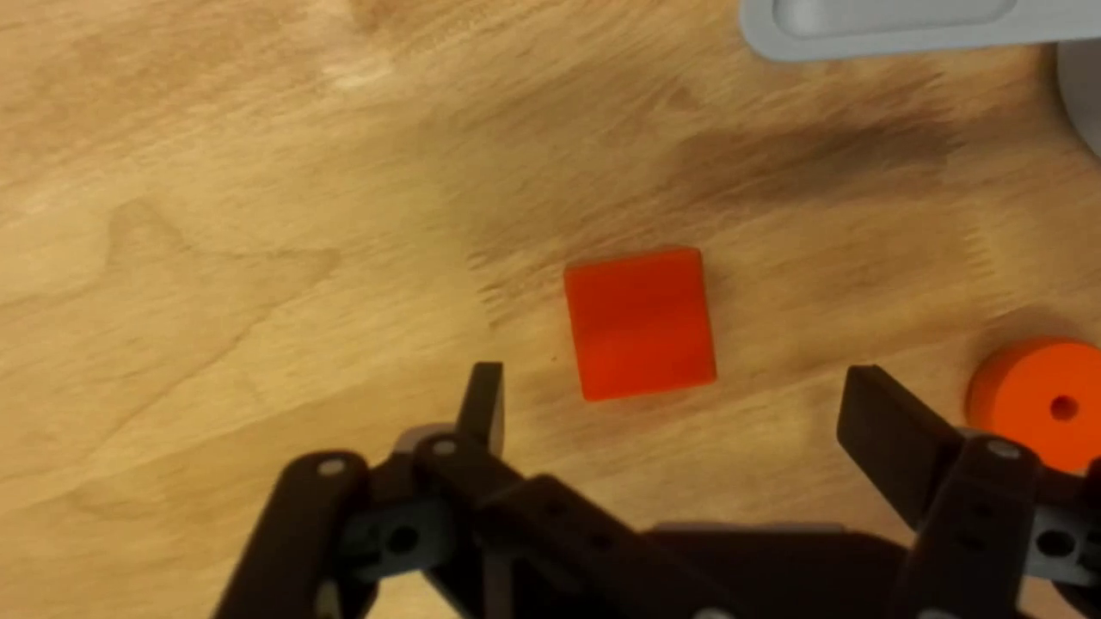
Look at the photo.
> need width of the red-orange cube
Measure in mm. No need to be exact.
32
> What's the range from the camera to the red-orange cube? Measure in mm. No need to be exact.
147
